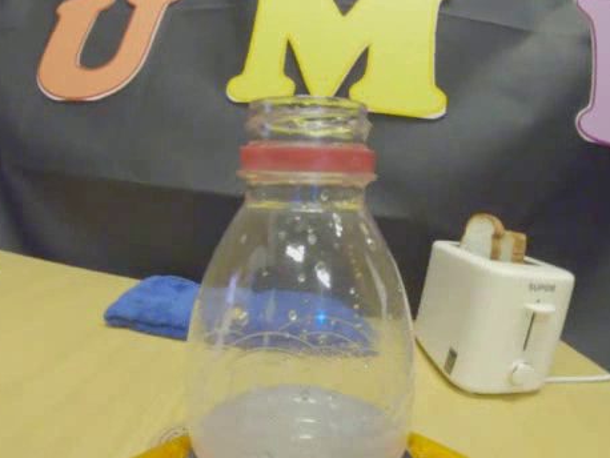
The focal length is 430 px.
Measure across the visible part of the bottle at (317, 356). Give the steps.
True span ≈ 5.7 cm
Endpoints: (188, 356), (413, 356)
Span in pixels = 413 - 188 = 225 px
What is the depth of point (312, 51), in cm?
61.2
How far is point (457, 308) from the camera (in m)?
0.454
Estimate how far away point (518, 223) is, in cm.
57.1
